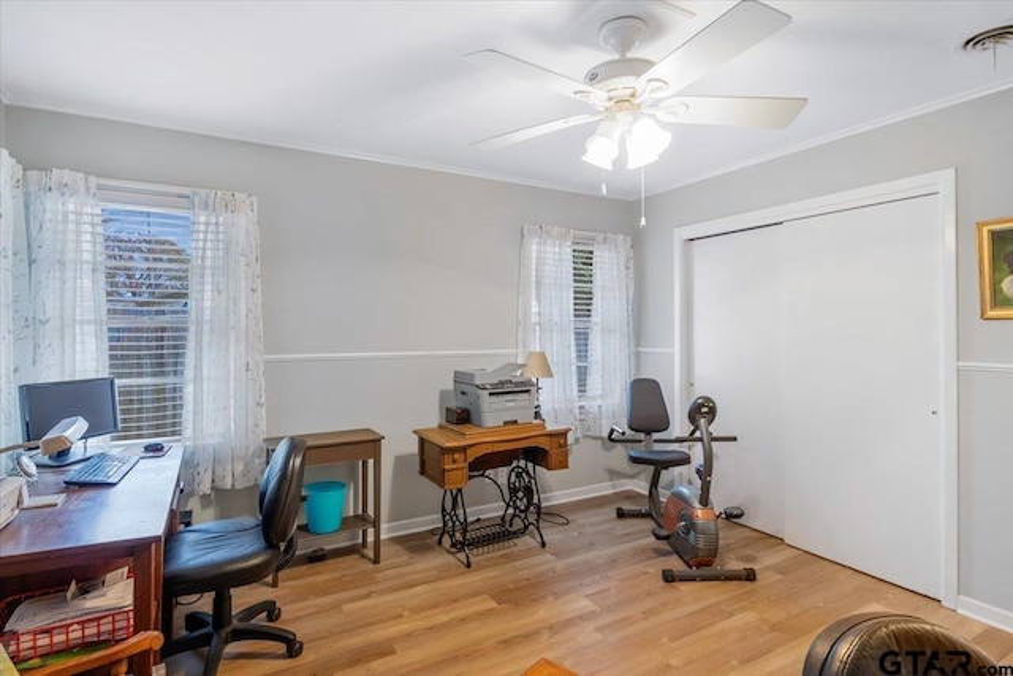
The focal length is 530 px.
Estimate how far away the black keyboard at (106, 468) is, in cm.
226.5
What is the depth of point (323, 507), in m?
3.12
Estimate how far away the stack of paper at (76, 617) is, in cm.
160.1
